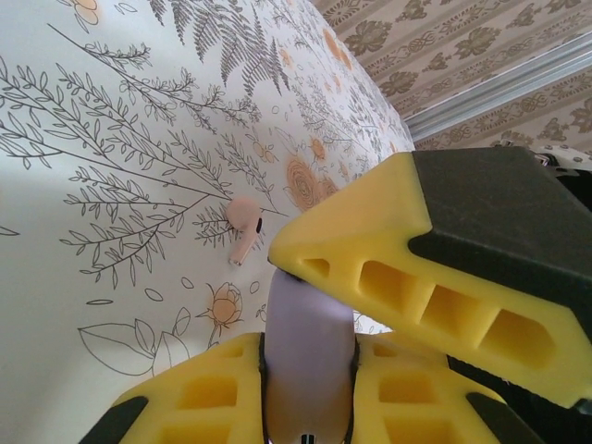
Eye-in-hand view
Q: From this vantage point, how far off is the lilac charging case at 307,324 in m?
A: 0.073 meters
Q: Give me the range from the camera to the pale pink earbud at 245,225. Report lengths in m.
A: 0.168 meters
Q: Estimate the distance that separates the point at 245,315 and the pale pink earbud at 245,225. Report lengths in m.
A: 0.041 meters
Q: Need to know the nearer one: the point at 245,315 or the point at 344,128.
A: the point at 245,315
